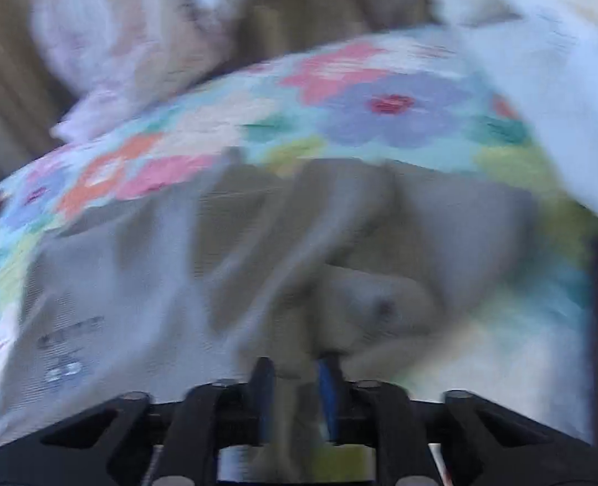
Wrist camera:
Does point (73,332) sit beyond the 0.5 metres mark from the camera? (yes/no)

No

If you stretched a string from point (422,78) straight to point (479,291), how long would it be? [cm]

Close to 29.0 centimetres.

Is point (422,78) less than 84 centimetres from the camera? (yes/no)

Yes

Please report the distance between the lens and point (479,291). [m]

Close to 0.196 metres.

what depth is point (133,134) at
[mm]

Point (133,134) sits about 581 millimetres away.

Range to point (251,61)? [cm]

It's roughly 78.6 centimetres from the lens.

